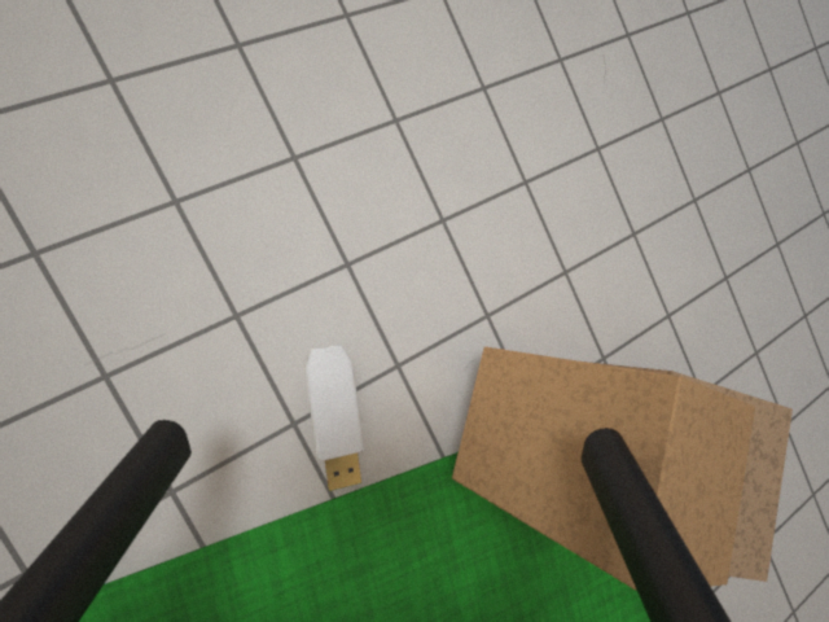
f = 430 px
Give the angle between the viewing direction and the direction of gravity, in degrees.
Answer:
17°
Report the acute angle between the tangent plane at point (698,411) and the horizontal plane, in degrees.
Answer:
15°
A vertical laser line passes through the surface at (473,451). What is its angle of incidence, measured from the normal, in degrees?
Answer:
75°
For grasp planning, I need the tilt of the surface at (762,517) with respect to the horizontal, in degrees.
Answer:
0°
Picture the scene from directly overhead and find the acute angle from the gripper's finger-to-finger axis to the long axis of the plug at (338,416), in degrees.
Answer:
81°
